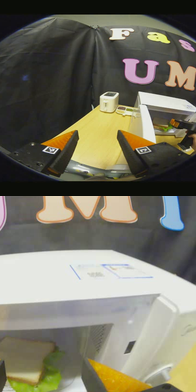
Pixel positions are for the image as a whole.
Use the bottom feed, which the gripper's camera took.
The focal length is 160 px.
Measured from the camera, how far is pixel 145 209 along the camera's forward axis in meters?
0.49

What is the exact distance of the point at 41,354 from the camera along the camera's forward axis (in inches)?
8.92

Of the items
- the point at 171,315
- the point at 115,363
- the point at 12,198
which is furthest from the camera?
the point at 12,198

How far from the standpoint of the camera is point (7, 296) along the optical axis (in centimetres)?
10.2

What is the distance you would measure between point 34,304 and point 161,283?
131 mm

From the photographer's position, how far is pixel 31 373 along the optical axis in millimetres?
185

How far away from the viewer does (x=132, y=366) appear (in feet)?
0.54

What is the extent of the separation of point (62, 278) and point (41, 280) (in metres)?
0.02

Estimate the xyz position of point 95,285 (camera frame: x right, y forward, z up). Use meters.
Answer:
(-0.002, 0.135, 0.008)

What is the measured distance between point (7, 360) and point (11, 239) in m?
0.42

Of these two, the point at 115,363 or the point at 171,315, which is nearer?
the point at 171,315

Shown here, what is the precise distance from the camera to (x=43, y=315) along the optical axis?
0.10 m

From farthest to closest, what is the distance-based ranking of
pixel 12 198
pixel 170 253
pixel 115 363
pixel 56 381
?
pixel 170 253
pixel 12 198
pixel 56 381
pixel 115 363

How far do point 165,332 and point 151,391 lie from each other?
0.06 metres

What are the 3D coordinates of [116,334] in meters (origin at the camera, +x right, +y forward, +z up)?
(0.020, 0.147, -0.044)

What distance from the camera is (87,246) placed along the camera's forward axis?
1.651 ft

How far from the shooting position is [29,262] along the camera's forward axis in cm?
21.8

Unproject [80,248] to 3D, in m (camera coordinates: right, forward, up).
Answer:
(-0.050, 0.499, 0.173)

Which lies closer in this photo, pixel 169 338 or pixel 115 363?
pixel 169 338

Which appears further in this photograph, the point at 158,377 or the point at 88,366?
the point at 158,377

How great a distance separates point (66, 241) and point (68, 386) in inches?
17.98

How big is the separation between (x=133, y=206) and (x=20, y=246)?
438 millimetres

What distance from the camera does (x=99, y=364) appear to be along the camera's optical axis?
128 mm
